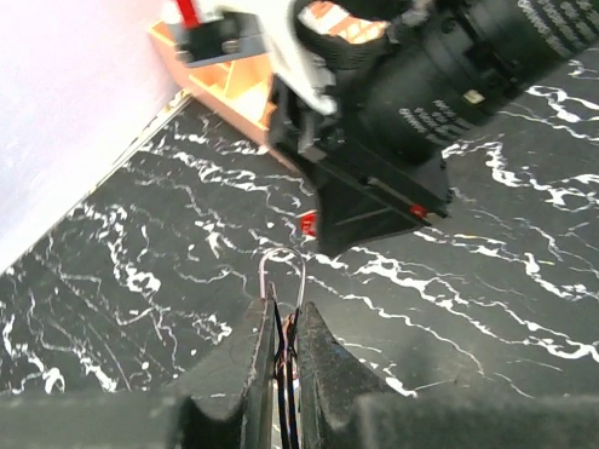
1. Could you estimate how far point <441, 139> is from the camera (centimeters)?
20.8
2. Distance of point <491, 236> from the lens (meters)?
0.437
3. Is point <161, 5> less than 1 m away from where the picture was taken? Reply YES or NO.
YES
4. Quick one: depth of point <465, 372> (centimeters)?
36.8
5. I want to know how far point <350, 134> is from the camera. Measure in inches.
7.9
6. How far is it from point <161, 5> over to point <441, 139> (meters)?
0.587
